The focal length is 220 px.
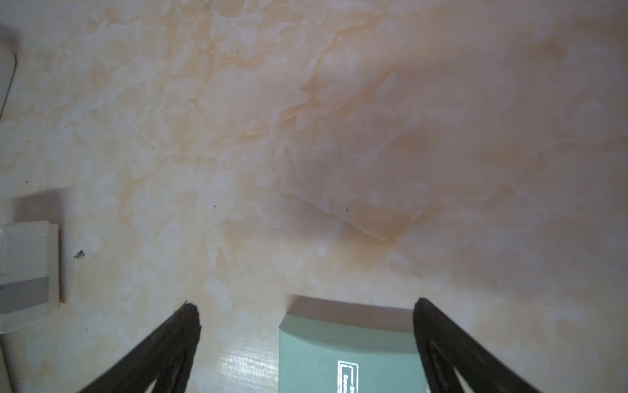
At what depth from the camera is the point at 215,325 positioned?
6.17 inches

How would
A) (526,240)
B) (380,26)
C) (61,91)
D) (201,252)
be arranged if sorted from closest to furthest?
1. (526,240)
2. (380,26)
3. (201,252)
4. (61,91)

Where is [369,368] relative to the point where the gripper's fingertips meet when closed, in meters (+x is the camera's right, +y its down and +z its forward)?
(0.032, 0.037, 0.019)

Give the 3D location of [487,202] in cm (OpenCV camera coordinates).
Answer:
(10.1, 0.7, 12.1)

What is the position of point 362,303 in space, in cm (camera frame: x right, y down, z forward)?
(3.5, 6.5, 13.4)

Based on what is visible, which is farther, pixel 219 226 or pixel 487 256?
pixel 219 226

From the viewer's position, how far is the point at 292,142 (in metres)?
0.151

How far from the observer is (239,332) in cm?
15.2

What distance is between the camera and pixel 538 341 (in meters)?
0.112

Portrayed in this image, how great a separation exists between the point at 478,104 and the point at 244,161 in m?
0.149

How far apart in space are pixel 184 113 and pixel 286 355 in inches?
6.87

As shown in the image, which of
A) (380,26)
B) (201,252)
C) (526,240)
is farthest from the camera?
(201,252)

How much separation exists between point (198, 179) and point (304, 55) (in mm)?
114

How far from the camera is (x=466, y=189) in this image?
12.4 cm

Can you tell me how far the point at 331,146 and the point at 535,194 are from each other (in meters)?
0.113

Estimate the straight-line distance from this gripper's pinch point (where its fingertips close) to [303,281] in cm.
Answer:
4.8

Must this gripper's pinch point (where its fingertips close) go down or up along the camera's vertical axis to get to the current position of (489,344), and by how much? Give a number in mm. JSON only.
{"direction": "down", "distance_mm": 27}

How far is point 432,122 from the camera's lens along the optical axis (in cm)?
13.0

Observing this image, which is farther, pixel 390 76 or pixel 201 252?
pixel 201 252

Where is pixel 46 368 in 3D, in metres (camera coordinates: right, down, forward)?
(-0.229, 0.149, 0.194)

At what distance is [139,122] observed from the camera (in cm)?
18.5

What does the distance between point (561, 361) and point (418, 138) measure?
0.413 feet

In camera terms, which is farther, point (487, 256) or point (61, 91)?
point (61, 91)

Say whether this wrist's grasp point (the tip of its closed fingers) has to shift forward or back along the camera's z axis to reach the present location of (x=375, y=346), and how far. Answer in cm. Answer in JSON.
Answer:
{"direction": "forward", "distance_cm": 2.4}

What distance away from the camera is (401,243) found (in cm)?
13.0

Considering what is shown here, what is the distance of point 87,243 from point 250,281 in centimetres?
15.7

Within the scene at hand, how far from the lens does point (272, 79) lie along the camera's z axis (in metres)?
0.158
